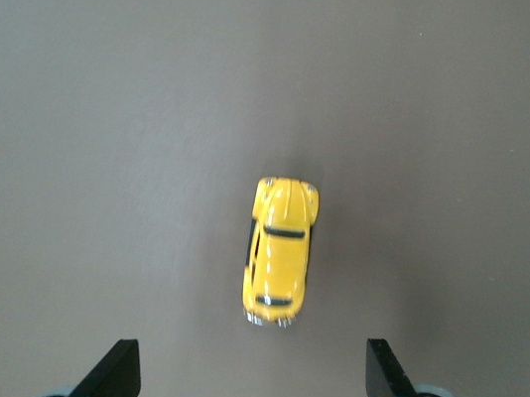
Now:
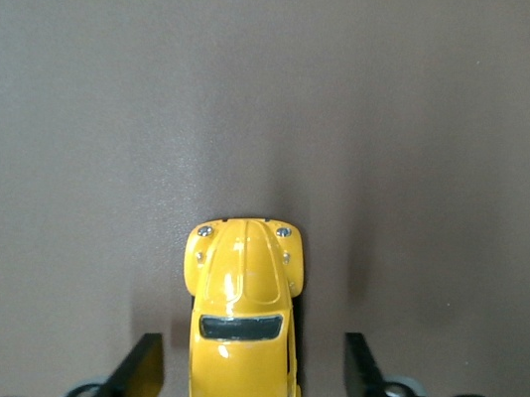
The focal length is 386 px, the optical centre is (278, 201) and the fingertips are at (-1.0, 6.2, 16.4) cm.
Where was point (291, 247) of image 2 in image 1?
[313, 197]
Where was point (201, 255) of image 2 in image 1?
[265, 195]
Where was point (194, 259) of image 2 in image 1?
[260, 197]
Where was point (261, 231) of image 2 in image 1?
[298, 186]
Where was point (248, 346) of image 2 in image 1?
[287, 243]
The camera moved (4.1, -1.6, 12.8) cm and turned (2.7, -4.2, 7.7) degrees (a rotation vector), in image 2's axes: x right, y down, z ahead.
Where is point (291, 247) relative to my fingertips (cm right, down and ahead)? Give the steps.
Match in image 1: (313, 197)
Lens distortion: small
With the camera's turn undone = (313, 197) rotated by (-2.7, 4.2, -7.7) degrees = (342, 209)
Disparity in x = 342 - 291 = 51 px
Pixels from centre = 342 - 278 = 64 px
Depth = (focal length * move right - pixels from centre * move ahead) / disparity = (386 * 4.1 - 64 * 12.8) / 51 = (1582.6 - 819.2) / 51 = 763.4 / 51 = 15.0 cm
Right of the camera = (x - centre x) * depth / focal length = (291 - 278) * 15.0 / 386 = 0.5 cm
Down from the camera = (y - centre y) * depth / focal length = (247 - 201) * 15.0 / 386 = 1.8 cm
Offset = (right, down, depth) - fingertips = (0.5, 1.8, 15.0) - (-1.0, 6.2, 16.4) = (1.5, -4.4, -1.4) cm
Between the fingers? no
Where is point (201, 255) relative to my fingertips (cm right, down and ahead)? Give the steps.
Match in image 1: (265, 195)
Lens distortion: small
With the camera's turn undone = (265, 195) rotated by (-2.7, 4.2, -7.7) degrees = (294, 213)
Disparity in x = 294 - 201 = 93 px
Pixels from centre = 294 - 278 = 16 px
Depth = (focal length * move right - pixels from centre * move ahead) / disparity = (386 * 4.1 - 16 * 12.8) / 93 = (1582.6 - 204.8) / 93 = 1377.8 / 93 = 14.8 cm
Right of the camera = (x - centre x) * depth / focal length = (201 - 278) * 14.8 / 386 = -3.0 cm
Down from the camera = (y - centre y) * depth / focal length = (255 - 201) * 14.8 / 386 = 2.1 cm
Offset = (right, down, depth) - fingertips = (-3.0, 2.1, 14.8) - (-1.0, 6.2, 16.4) = (-2.0, -4.1, -1.6) cm
Between the fingers? no
